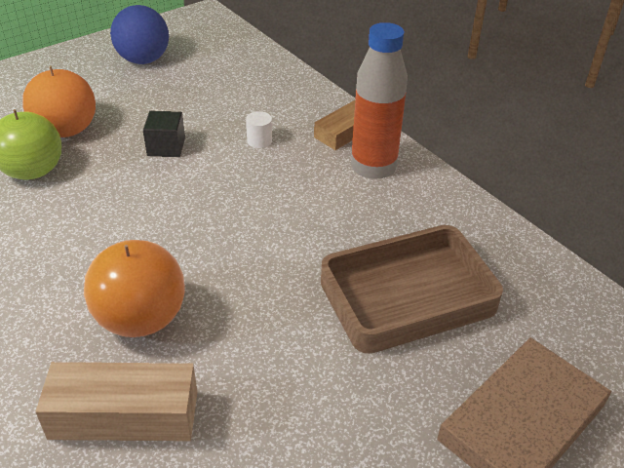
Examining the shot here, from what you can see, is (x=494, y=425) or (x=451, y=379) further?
(x=451, y=379)

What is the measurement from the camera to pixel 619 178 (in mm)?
1954

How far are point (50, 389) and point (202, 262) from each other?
18.0cm

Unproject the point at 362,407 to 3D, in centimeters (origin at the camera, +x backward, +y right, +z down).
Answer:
(-53.2, 3.6, 12.5)

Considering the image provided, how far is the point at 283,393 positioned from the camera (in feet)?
1.771

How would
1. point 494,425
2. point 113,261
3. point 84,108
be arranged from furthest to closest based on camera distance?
point 84,108 > point 113,261 > point 494,425

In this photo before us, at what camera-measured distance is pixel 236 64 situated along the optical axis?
34.62 inches

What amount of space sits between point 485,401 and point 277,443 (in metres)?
0.148

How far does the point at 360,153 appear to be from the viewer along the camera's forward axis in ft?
2.337

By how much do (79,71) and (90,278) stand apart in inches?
15.90

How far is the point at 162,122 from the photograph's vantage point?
730 mm

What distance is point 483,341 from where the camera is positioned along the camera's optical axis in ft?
1.899

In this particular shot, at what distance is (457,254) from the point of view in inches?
25.26

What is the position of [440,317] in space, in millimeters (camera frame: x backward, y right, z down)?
(-570, 99, 65)

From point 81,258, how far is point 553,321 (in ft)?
1.313

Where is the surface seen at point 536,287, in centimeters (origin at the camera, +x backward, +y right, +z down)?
(-62.3, 19.0, 4.5)

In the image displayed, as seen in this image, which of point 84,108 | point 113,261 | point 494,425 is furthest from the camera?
point 84,108

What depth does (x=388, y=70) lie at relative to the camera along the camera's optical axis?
64.9cm

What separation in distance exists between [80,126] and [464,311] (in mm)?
427

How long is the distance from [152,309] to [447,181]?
1.081 ft

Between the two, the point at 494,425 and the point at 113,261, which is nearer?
the point at 494,425

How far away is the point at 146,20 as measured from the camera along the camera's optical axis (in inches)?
32.71
